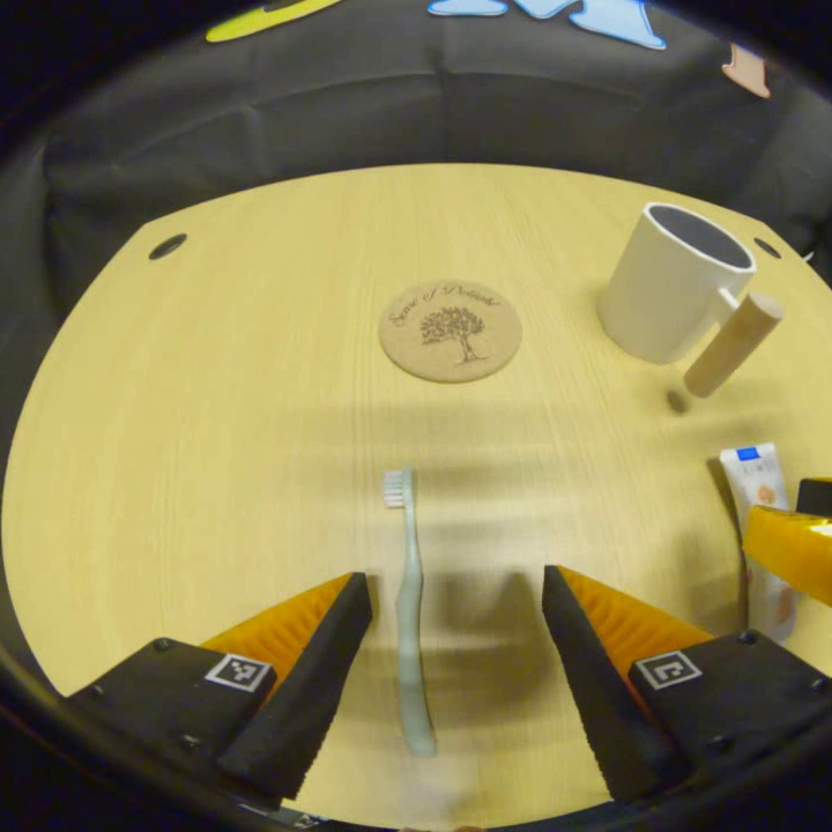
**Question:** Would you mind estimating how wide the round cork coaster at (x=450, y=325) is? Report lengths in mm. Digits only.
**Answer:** 105

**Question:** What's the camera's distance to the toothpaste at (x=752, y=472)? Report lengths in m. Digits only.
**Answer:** 0.182

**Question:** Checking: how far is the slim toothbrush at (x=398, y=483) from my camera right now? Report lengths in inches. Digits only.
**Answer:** 8.2

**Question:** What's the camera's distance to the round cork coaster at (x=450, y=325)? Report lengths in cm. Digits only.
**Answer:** 26.5

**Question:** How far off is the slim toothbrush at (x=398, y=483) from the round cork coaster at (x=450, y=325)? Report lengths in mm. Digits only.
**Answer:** 137

